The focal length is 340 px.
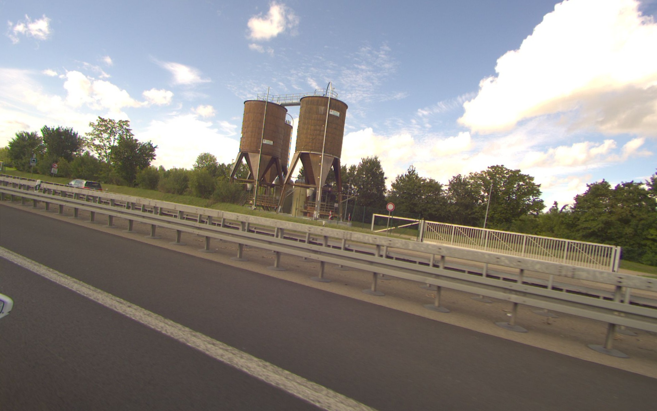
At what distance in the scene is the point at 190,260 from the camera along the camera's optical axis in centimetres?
804

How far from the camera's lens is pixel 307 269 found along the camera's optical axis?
9210 mm

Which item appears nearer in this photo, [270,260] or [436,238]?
[270,260]

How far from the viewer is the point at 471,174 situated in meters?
48.5

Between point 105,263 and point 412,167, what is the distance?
5109cm

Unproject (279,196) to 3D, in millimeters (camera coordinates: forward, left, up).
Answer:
(52095, 7767, 2639)

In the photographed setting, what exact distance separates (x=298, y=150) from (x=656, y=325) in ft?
135

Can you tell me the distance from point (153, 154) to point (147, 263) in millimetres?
45003

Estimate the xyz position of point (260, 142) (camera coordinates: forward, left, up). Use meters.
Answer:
(48.02, 9.92, 9.90)

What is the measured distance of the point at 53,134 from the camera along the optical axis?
5849cm

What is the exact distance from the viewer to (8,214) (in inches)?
484

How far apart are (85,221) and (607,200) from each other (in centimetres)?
4652

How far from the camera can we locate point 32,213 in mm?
13665

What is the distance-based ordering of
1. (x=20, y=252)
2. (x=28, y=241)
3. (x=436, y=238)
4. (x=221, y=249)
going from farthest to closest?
(x=436, y=238) → (x=221, y=249) → (x=28, y=241) → (x=20, y=252)

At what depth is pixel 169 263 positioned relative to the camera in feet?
24.4

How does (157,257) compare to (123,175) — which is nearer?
(157,257)

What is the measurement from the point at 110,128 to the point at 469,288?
60.4 m

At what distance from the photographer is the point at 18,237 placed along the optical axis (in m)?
8.09

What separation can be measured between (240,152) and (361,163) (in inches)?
849

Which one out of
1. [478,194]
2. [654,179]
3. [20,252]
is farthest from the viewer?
[478,194]

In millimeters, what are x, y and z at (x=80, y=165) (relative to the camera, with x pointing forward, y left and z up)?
(53884, 39858, 7564)

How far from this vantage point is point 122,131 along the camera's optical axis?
53.2 meters
